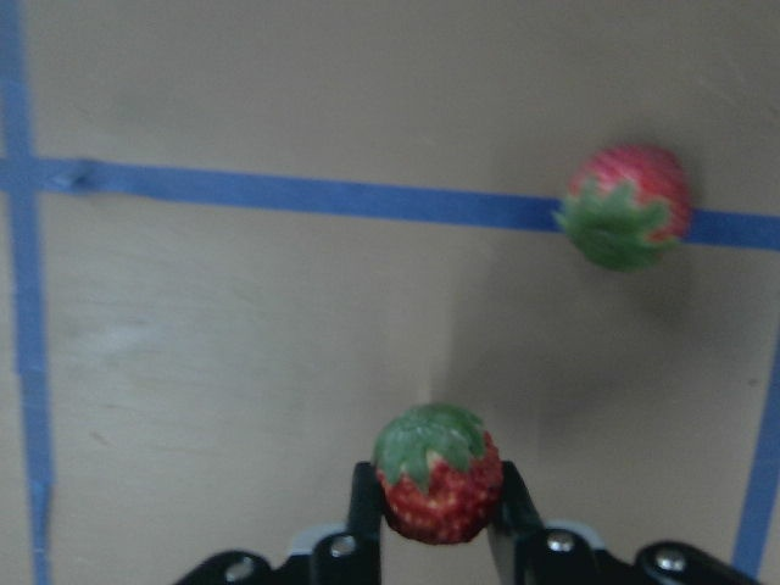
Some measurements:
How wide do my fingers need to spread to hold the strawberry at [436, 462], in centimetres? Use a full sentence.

For the strawberry at [436, 462], the width is 2.9 cm.

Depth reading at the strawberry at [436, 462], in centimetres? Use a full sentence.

From where the picture was taken, the strawberry at [436, 462] is about 12.4 cm away.

